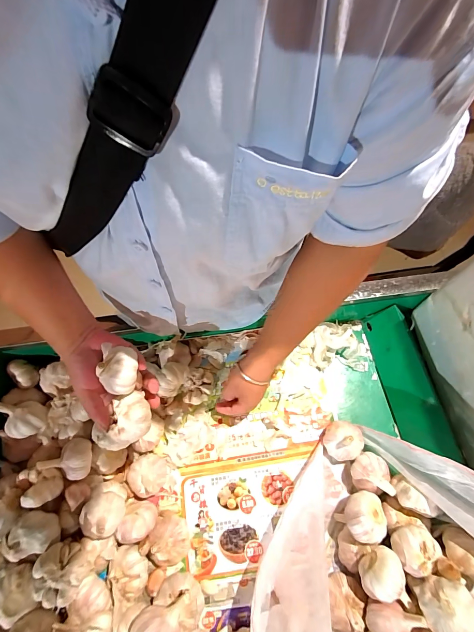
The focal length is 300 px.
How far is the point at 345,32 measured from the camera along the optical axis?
0.132m

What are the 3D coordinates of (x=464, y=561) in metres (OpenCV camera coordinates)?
(0.261, 0.283, 0.345)

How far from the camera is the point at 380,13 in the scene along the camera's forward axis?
12.4cm

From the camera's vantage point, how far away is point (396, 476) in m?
0.412

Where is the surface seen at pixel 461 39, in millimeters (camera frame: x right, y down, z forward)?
(104, -128, 139)

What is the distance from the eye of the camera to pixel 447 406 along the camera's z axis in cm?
47.3

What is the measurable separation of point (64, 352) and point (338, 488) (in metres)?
0.420

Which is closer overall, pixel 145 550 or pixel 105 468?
pixel 145 550

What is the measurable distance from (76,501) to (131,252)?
0.352m

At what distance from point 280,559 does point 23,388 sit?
1.475 ft

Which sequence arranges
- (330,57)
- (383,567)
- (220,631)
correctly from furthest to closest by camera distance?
(220,631), (383,567), (330,57)

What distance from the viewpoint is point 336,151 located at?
6.83 inches

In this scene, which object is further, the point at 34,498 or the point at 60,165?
the point at 34,498

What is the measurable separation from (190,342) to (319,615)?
39.3cm

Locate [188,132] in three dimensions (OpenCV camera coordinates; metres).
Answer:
(-0.027, -0.102, 0.167)

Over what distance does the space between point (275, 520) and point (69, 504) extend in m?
0.278

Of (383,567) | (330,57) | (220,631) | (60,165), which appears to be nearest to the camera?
(330,57)

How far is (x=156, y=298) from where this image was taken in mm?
324

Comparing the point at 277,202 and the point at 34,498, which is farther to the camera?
the point at 34,498

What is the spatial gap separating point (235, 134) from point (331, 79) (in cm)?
5.2

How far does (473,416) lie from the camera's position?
42.8cm

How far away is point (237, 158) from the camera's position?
171 millimetres

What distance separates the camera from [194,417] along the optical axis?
0.485 meters
